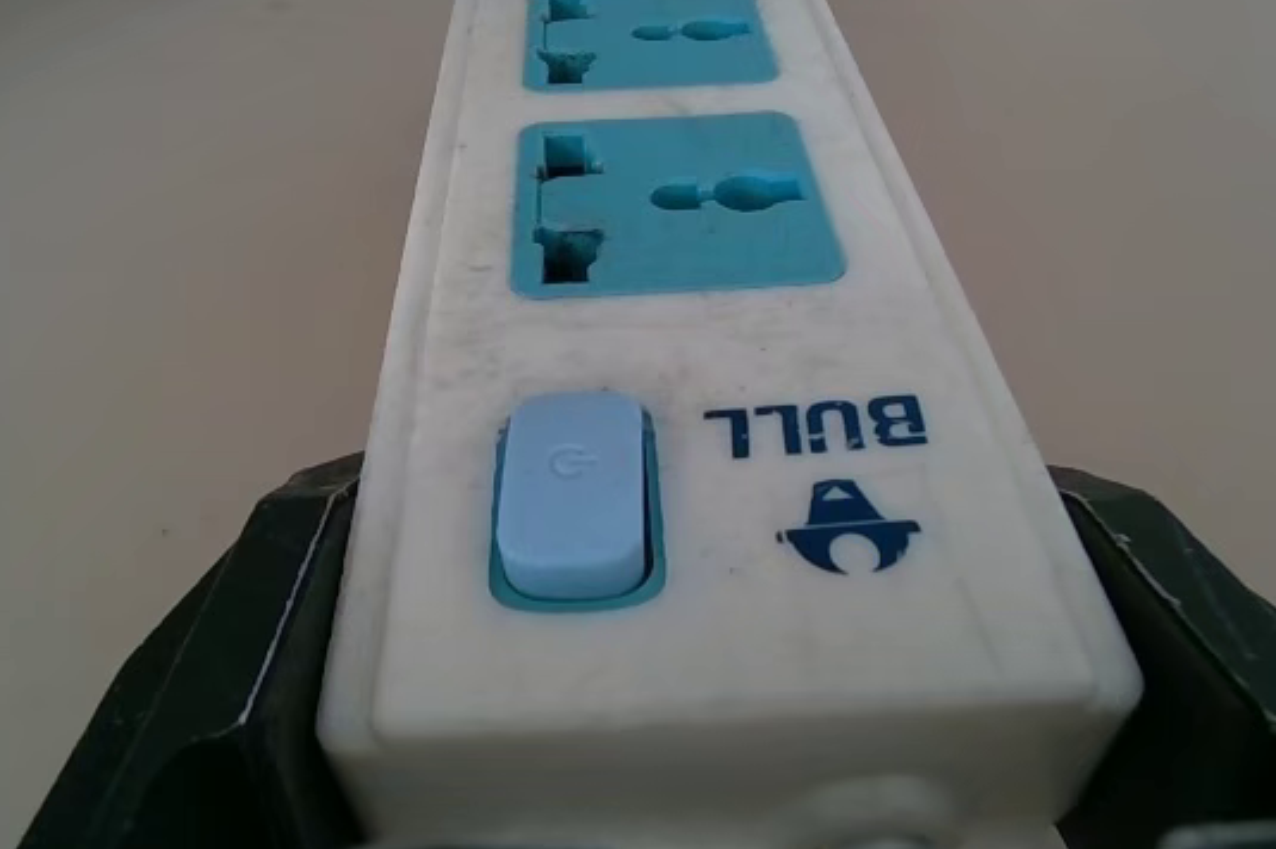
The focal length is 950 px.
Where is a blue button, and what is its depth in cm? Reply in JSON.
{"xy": [568, 535], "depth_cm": 6.6}
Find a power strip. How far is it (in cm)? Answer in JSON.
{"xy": [723, 587], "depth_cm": 6.6}
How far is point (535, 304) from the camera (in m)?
0.088
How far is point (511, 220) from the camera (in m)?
0.097
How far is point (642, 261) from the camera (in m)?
0.092
